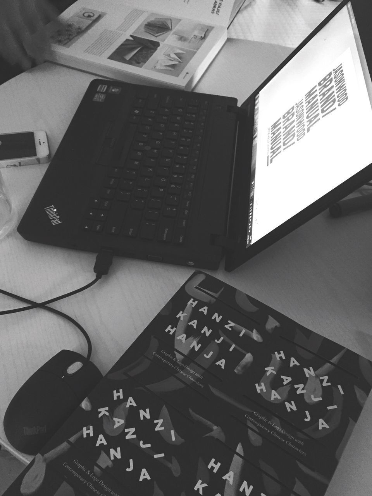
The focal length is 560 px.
1. Ranking the computer mouse @ (x=48, y=400) and the black laptop keyboard @ (x=150, y=168) by distance from the camera, which comes out farther?
the black laptop keyboard
2. Given 51 cm, is the spot at pixel (x=109, y=309) nearer the camera than that?
no
3. Of the spot at pixel (x=52, y=111) and the spot at pixel (x=279, y=290), which is a longer way from the camera?
the spot at pixel (x=52, y=111)
4. what is distance between the black laptop keyboard @ (x=150, y=168) and the computer mouse @ (x=48, y=400)
about 34.3 cm
5. Along the viewing direction, how far away is the spot at pixel (x=189, y=155)?
about 79.7 cm
6. What distance is there between the spot at pixel (x=189, y=155) and the spot at pixel (x=52, y=111)?
about 24.5 cm
